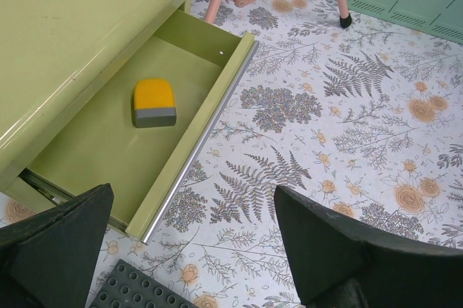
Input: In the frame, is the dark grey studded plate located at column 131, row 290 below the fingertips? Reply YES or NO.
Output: YES.
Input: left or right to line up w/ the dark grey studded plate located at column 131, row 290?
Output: left
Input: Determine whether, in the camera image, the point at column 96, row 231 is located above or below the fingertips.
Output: Below.
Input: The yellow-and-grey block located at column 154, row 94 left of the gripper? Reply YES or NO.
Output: YES.
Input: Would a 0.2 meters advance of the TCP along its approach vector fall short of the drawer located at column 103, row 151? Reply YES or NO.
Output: NO.
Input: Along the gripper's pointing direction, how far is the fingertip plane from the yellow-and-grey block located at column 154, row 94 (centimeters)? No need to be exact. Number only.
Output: 16
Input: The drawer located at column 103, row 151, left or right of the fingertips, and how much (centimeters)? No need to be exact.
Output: left: 9
